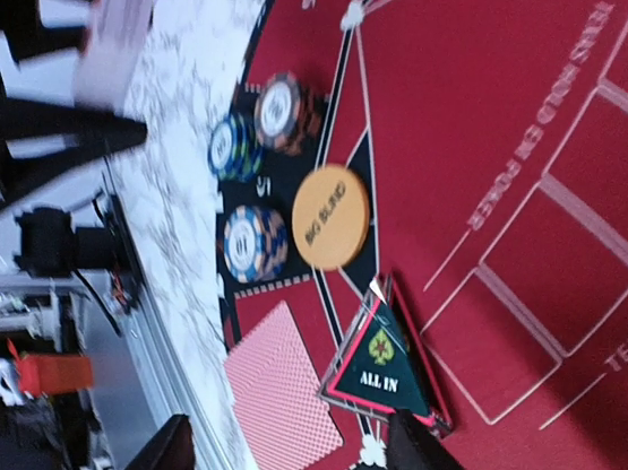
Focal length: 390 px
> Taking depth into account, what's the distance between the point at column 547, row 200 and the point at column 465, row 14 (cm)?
Somewhere around 8.0 cm.
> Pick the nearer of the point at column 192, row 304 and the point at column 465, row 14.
Should be the point at column 465, row 14.
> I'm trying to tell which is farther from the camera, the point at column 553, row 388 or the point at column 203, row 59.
The more distant is the point at column 203, row 59.
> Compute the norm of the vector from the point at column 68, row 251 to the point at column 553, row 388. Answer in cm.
About 48.1 cm, straight-line.
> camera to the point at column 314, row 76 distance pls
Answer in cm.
Around 19.7 cm.
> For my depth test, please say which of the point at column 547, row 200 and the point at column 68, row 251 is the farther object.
the point at column 68, row 251
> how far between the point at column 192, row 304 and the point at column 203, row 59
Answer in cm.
About 21.3 cm, straight-line.
